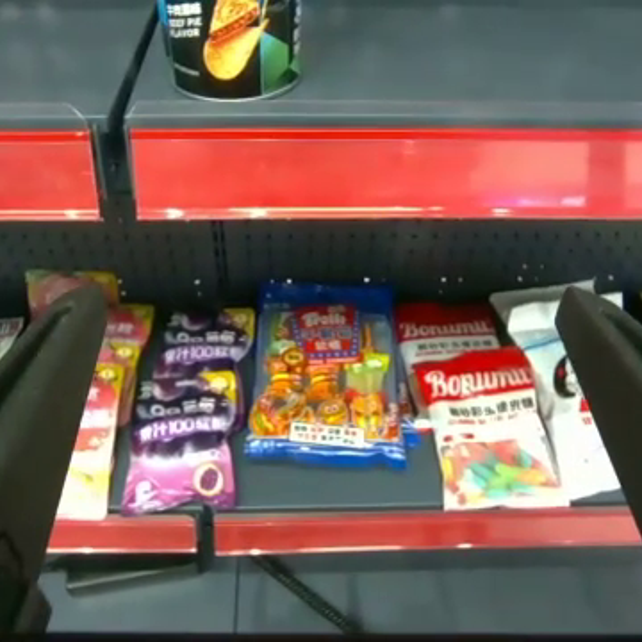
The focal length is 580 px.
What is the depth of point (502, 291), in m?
0.748
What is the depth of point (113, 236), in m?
0.681
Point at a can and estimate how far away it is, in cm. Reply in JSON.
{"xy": [234, 36], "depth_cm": 25.0}
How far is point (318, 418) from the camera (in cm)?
58.9
